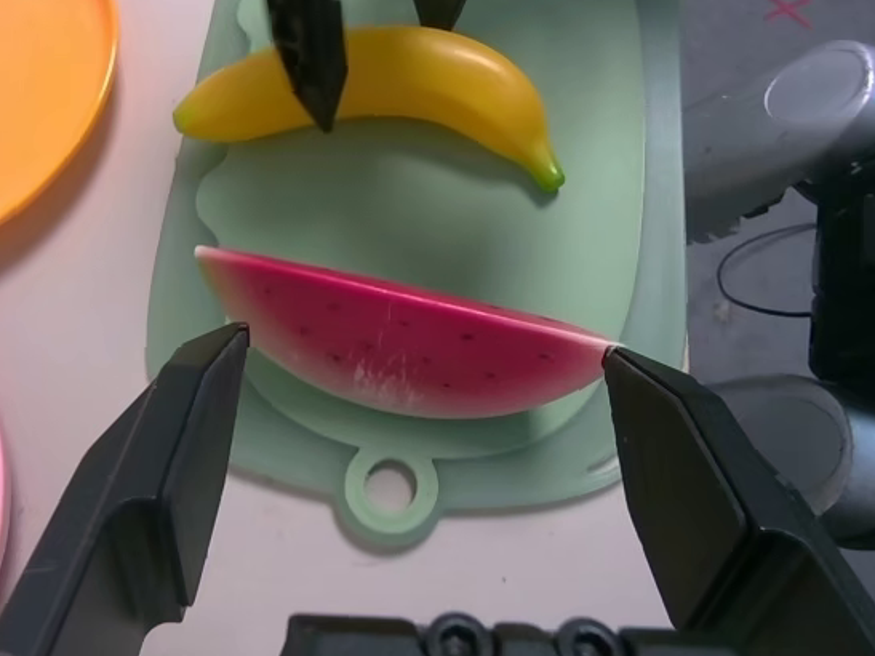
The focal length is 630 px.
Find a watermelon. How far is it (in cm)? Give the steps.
Position in the image: (391, 346)
Opposite edges: (225, 309), (578, 389)
Apparent span = sqrt((578 - 225)^2 + (389 - 309)^2) = 362 px
Real span: about 10.8 cm
Depth = focal length * real span / apparent span = 630 * 10.8 / 362 = 18.8 cm
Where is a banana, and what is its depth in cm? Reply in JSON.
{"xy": [411, 72], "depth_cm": 24.2}
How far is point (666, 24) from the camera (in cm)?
28.1
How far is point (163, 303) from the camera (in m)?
0.249
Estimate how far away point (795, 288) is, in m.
1.220
